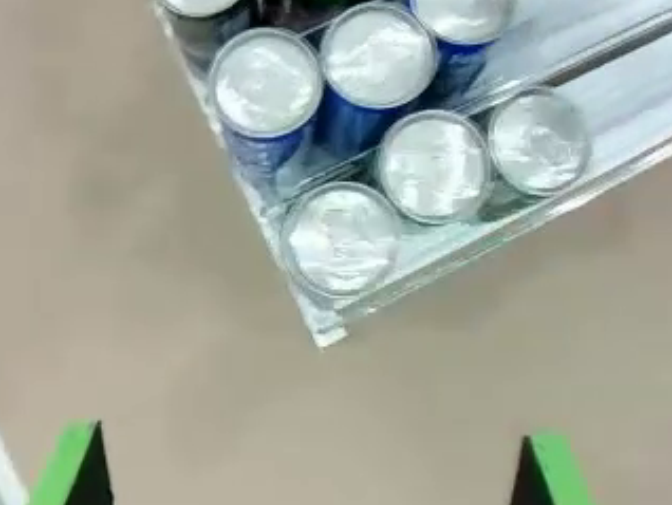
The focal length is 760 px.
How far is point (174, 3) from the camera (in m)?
0.363
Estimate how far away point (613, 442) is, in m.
0.465
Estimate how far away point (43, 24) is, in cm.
49.2
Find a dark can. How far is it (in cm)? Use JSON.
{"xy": [377, 55], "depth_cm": 34.3}
